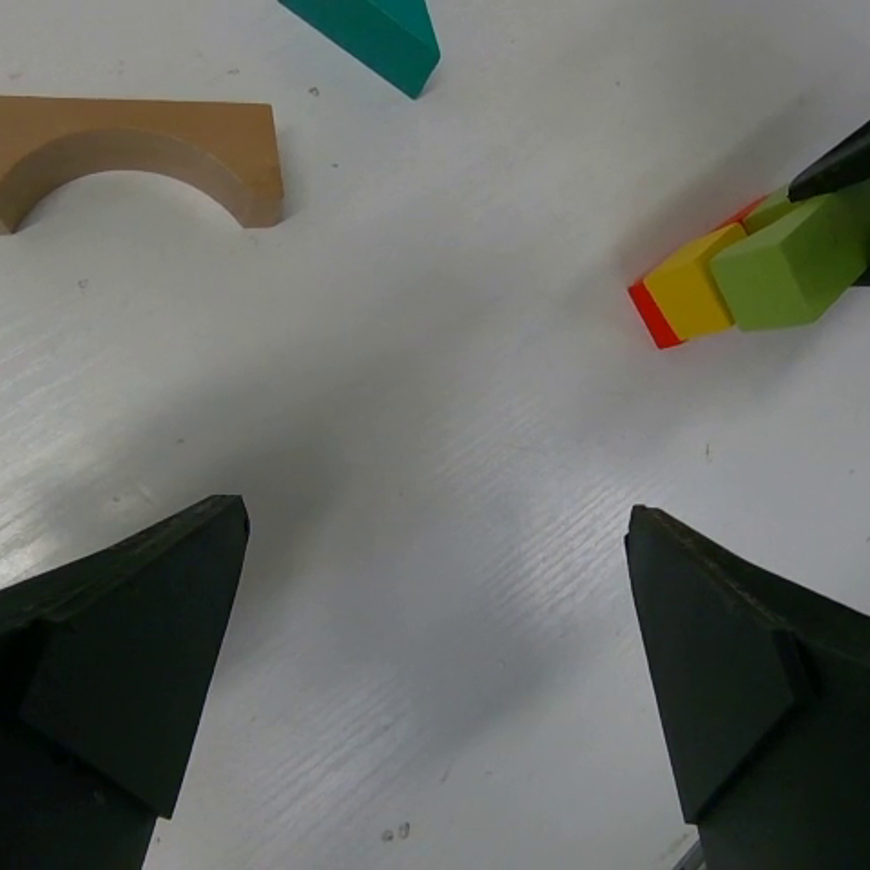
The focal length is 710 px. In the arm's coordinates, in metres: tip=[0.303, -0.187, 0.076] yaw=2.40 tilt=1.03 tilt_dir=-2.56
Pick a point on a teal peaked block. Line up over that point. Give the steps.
Teal peaked block: at (390, 35)
Where the gripper would land: (358, 517)
Offset right in the image ≈ 0.000 m
Offset up in the image ≈ 0.137 m
Image right, in the arm's axes = (cos(yaw), sin(yaw)) = (cos(2.40), sin(2.40)) = (-0.737, 0.675)
Image up, in the arm's axes = (-sin(yaw), cos(yaw)) = (-0.675, -0.737)
Move = offset right × image right + offset up × image up = 0.000 × (-0.737, 0.675) + 0.137 × (-0.675, -0.737) = (-0.092, -0.101) m
New position = tip + move = (0.303, -0.187) + (-0.092, -0.101) = (0.211, -0.288) m
Distance to move = √((-0.092)² + (-0.101)²) = 0.137 m
Lined up before the move (within 0.02 m)? 0.137 ≥ 0.02, so no
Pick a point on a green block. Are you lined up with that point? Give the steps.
Green block: at (776, 280)
Where the gripper would land: (358, 517)
Offset right in the image ≈ 0.099 m
Offset up in the image ≈ 0.066 m
Image right, in the arm's axes = (cos(yaw), sin(yaw)) = (cos(2.40), sin(2.40)) = (-0.737, 0.675)
Image up, in the arm's axes = (-sin(yaw), cos(yaw)) = (-0.675, -0.737)
Move = offset right × image right + offset up × image up = 0.099 × (-0.737, 0.675) + 0.066 × (-0.675, -0.737) = (-0.118, 0.018) m
New position = tip + move = (0.303, -0.187) + (-0.118, 0.018) = (0.185, -0.169) m
Distance to move = √((-0.118)² + 0.018²) = 0.119 m
Lined up (within 0.02 m)? 0.119 ≥ 0.02, so no
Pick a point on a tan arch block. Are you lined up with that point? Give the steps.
Tan arch block: at (8, 149)
Where the gripper would land: (358, 517)
Offset right in the image ≈ -0.090 m
Offset up in the image ≈ 0.083 m
Image right, in the arm's axes = (cos(yaw), sin(yaw)) = (cos(2.40), sin(2.40)) = (-0.737, 0.675)
Image up, in the arm's axes = (-sin(yaw), cos(yaw)) = (-0.675, -0.737)
Move = offset right × image right + offset up × image up = -0.090 × (-0.737, 0.675) + 0.083 × (-0.675, -0.737) = (0.010, -0.122) m
New position = tip + move = (0.303, -0.187) + (0.010, -0.122) = (0.313, -0.309) m
Distance to move = √(0.010² + (-0.122)²) = 0.122 m
Lined up (within 0.02 m)? 0.122 ≥ 0.02, so no
